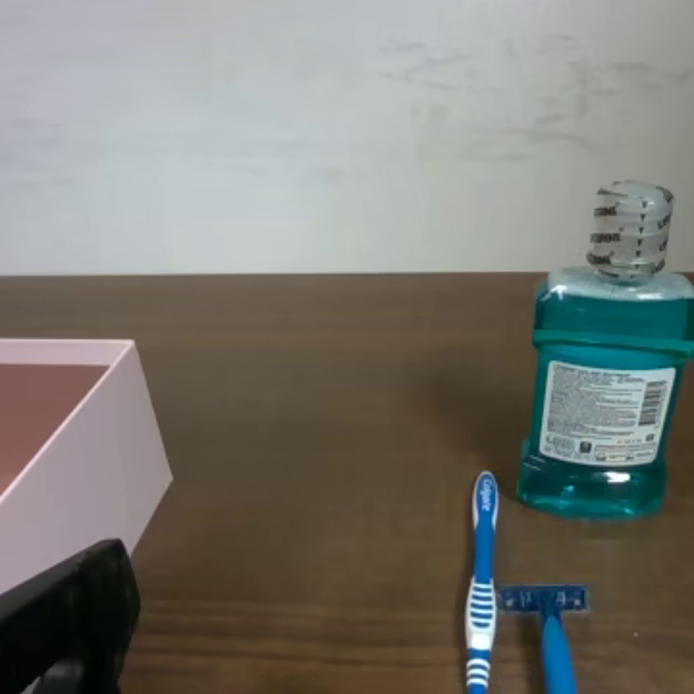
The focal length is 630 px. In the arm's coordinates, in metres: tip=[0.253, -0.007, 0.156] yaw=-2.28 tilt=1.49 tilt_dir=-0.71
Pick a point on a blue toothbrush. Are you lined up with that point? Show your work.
Blue toothbrush: pixel (480, 577)
Spot straight below the gripper: below the image
Gap right in the image ≈ 0.021 m
Gap up in the image ≈ 0.131 m
Image right, in the arm's axes = (cos(yaw), sin(yaw)) = (cos(-2.28), sin(-2.28)) = (-0.651, -0.759)
Image up, in the arm's axes = (-sin(yaw), cos(yaw)) = (0.759, -0.651)
Move = gap right × image right + gap up × image up = 0.021 × (-0.651, -0.759) + 0.131 × (0.759, -0.651) = (0.086, -0.101) m
New position = tip + move = (0.253, -0.007) + (0.086, -0.101) = (0.339, -0.108) m
Distance to move = √(0.086² + (-0.101)²) = 0.133 m
Lined up (within 0.02 m)? 0.133 ≥ 0.02, so no
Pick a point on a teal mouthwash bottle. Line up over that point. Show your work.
Teal mouthwash bottle: pixel (606, 386)
Spot straight below the gripper: below the image
Gap right in the image ≈ 0.079 m
Gap up in the image ≈ 0.177 m
Image right, in the arm's axes = (cos(yaw), sin(yaw)) = (cos(-2.28), sin(-2.28)) = (-0.651, -0.759)
Image up, in the arm's axes = (-sin(yaw), cos(yaw)) = (0.759, -0.651)
Move = gap right × image right + gap up × image up = 0.079 × (-0.651, -0.759) + 0.177 × (0.759, -0.651) = (0.083, -0.175) m
New position = tip + move = (0.253, -0.007) + (0.083, -0.175) = (0.336, -0.182) m
Distance to move = √(0.083² + (-0.175)²) = 0.194 m
Lined up already (within 0.02 m)? 0.194 ≥ 0.02, so no
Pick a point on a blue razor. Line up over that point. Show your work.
Blue razor: pixel (552, 627)
Spot straight below the gripper: below the image
Gap right in the image ≈ 0.048 m
Gap up in the image ≈ 0.102 m
Image right, in the arm's axes = (cos(yaw), sin(yaw)) = (cos(-2.28), sin(-2.28)) = (-0.651, -0.759)
Image up, in the arm's axes = (-sin(yaw), cos(yaw)) = (0.759, -0.651)
Move = gap right × image right + gap up × image up = 0.048 × (-0.651, -0.759) + 0.102 × (0.759, -0.651) = (0.046, -0.103) m
New position = tip + move = (0.253, -0.007) + (0.046, -0.103) = (0.299, -0.110) m
Distance to move = √(0.046² + (-0.103)²) = 0.113 m
Lined up already (within 0.02 m)? 0.113 ≥ 0.02, so no
